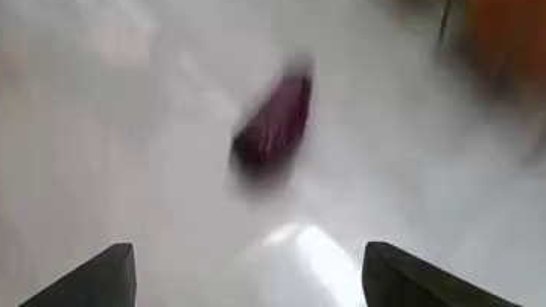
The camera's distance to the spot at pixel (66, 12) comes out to 25.7 cm.
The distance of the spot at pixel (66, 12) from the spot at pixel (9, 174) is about 9.6 cm.
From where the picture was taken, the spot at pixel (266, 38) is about 25.1 cm away.
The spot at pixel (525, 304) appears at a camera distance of 19.5 cm.
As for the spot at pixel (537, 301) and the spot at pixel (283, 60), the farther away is the spot at pixel (283, 60).
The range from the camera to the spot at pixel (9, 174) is 21.4 cm.
